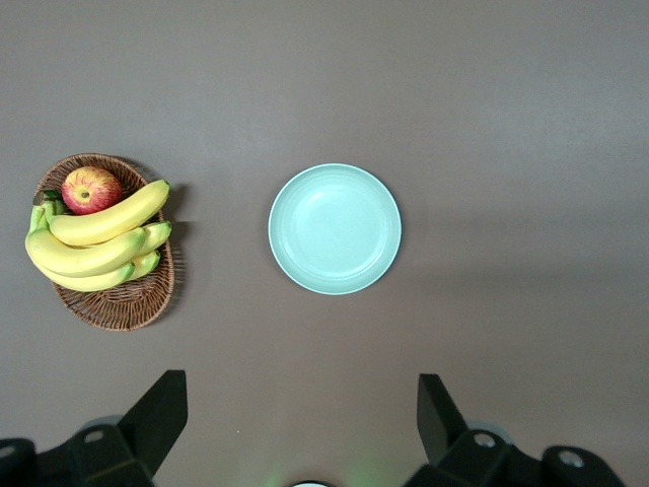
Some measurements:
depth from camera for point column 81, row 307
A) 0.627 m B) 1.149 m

A

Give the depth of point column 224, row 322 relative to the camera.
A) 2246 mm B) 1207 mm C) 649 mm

C

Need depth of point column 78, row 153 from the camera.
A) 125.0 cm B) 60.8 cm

B

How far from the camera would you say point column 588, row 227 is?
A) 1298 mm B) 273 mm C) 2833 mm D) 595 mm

D

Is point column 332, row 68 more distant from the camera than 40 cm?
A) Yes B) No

A

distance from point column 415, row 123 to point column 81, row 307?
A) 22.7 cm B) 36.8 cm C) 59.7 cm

C

